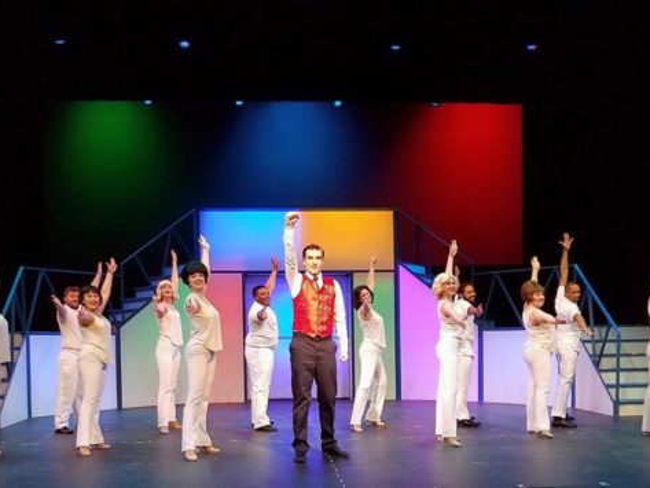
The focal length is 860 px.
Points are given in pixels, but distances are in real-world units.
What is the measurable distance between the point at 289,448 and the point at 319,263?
1.69 m

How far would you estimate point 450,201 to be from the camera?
14.1 metres

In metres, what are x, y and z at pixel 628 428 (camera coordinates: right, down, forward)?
(2.88, 1.75, 8.23)

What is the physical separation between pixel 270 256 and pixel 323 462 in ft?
17.7

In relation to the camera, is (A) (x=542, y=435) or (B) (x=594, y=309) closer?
(A) (x=542, y=435)

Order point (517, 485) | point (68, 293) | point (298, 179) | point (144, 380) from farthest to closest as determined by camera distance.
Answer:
point (298, 179) → point (144, 380) → point (68, 293) → point (517, 485)

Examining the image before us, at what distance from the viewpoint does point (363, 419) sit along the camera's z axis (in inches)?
353

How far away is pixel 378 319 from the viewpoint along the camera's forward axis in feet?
27.5

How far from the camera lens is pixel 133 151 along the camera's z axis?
44.9 ft

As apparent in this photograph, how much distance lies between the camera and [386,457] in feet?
21.7

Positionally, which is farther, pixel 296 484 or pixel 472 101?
pixel 472 101

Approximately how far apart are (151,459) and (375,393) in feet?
8.80

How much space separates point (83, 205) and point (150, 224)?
1116 mm

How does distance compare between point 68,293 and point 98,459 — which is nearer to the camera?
point 98,459

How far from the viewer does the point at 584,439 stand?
7.52m

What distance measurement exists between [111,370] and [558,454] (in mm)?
5936

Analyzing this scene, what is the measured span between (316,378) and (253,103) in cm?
822

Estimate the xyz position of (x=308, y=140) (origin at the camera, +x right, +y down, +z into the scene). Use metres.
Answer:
(-0.27, -1.67, 13.94)

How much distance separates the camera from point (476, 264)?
45.4 ft

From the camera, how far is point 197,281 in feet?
21.6

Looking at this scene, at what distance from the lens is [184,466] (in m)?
6.24

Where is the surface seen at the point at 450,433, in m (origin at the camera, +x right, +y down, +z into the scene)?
(1.04, 1.58, 7.19)

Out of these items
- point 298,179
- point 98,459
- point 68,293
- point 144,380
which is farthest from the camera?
point 298,179
